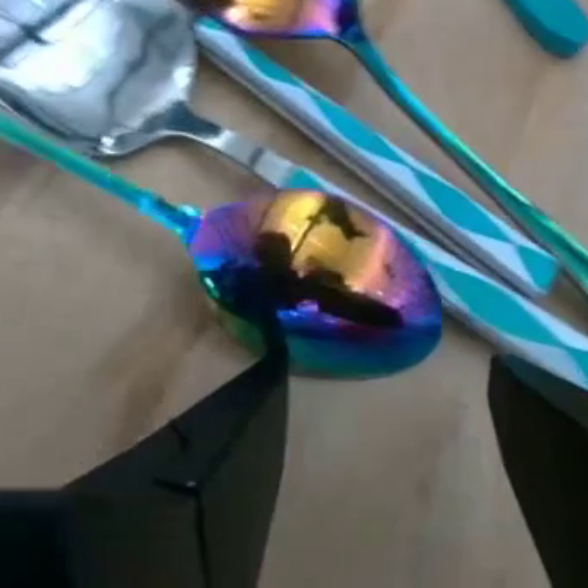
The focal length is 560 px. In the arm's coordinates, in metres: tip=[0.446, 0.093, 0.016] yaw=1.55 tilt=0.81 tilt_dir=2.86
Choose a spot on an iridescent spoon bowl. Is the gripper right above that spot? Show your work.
Iridescent spoon bowl: pixel (316, 292)
Spot straight below the gripper: (387, 374)
Offset right in the image ≈ -0.018 m
Offset up in the image ≈ 0.010 m
Image right, in the arm's axes = (cos(yaw), sin(yaw)) = (cos(1.55), sin(1.55)) = (0.021, 1.000)
Image up, in the arm's axes = (-sin(yaw), cos(yaw)) = (-1.000, 0.021)
Move = offset right × image right + offset up × image up = -0.018 × (0.021, 1.000) + 0.010 × (-1.000, 0.021) = (-0.010, -0.018) m
Goal = tip + move = (0.446, 0.093) + (-0.010, -0.018) = (0.436, 0.075) m
Length of the move = √((-0.010)² + (-0.018)²) = 0.021 m
Lined up (within 0.02 m)? 0.021 ≥ 0.02, so no
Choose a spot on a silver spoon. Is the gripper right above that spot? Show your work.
Silver spoon: pixel (73, 54)
Spot straight below the gripper: (387, 374)
Offset right in the image ≈ -0.068 m
Offset up in the image ≈ 0.062 m
Image right, in the arm's axes = (cos(yaw), sin(yaw)) = (cos(1.55), sin(1.55)) = (0.021, 1.000)
Image up, in the arm's axes = (-sin(yaw), cos(yaw)) = (-1.000, 0.021)
Move = offset right × image right + offset up × image up = -0.068 × (0.021, 1.000) + 0.062 × (-1.000, 0.021) = (-0.063, -0.067) m
Goal = tip + move = (0.446, 0.093) + (-0.063, -0.067) = (0.383, 0.026) m
Length of the move = √((-0.063)² + (-0.067)²) = 0.092 m
Lined up (within 0.02 m)? 0.092 ≥ 0.02, so no
